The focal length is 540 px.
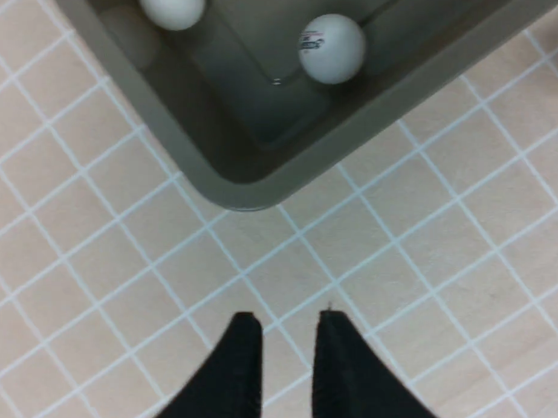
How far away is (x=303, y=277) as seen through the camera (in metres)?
0.358

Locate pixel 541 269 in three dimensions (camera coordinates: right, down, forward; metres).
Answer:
(0.164, 0.038, 0.343)

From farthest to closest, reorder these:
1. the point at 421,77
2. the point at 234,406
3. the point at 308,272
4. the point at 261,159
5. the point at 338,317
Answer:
the point at 308,272, the point at 261,159, the point at 421,77, the point at 338,317, the point at 234,406

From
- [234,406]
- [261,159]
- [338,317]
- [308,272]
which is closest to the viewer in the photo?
[234,406]

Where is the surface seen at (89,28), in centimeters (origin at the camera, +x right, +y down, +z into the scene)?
(-9.4, -9.0, 27.2)

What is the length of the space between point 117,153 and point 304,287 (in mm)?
155

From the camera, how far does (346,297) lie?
355 mm

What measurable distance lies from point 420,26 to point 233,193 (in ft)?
0.560

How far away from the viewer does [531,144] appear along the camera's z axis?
1.122 ft

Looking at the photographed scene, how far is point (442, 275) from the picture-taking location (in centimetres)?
34.9

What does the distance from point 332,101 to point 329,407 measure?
27.7 centimetres

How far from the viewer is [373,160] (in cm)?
35.1

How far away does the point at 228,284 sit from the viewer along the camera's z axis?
363 millimetres

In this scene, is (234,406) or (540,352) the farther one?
(540,352)

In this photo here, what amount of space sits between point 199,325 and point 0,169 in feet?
0.572

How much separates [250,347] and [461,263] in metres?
0.279

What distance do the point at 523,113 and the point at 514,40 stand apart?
4.5cm

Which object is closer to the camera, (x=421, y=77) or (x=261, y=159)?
(x=421, y=77)

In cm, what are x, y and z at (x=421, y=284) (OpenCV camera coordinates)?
(9.1, 4.9, 35.0)

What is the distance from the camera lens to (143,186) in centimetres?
36.7

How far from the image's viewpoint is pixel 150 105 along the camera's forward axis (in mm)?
273

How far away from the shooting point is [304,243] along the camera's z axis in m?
0.357

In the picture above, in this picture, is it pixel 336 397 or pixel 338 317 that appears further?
pixel 338 317
